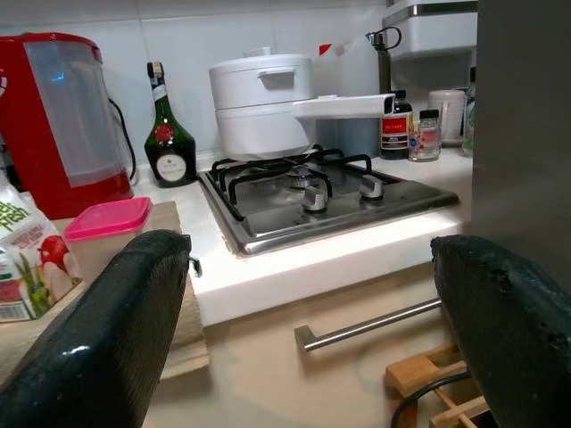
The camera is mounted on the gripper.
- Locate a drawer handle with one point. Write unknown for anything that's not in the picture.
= (374, 322)
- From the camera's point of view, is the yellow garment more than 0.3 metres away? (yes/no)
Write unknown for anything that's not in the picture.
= unknown
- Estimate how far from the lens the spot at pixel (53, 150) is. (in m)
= 0.556
